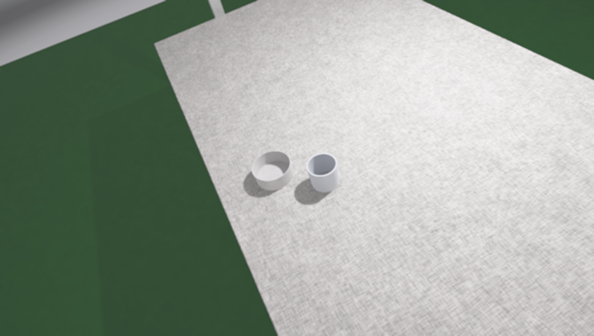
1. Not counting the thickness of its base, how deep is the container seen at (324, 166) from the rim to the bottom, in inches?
2.7 in
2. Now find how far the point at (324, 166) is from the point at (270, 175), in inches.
6.4 in
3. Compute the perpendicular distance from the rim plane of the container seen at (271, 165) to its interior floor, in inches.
1.6 in
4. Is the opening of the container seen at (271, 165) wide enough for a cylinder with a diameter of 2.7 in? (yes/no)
yes
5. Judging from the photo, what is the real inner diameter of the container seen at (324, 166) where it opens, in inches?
2.9 in
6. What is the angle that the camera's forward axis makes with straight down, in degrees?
43 deg
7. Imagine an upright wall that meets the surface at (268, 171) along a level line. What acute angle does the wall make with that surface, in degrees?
90 deg
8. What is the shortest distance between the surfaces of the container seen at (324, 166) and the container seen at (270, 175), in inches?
2.2 in
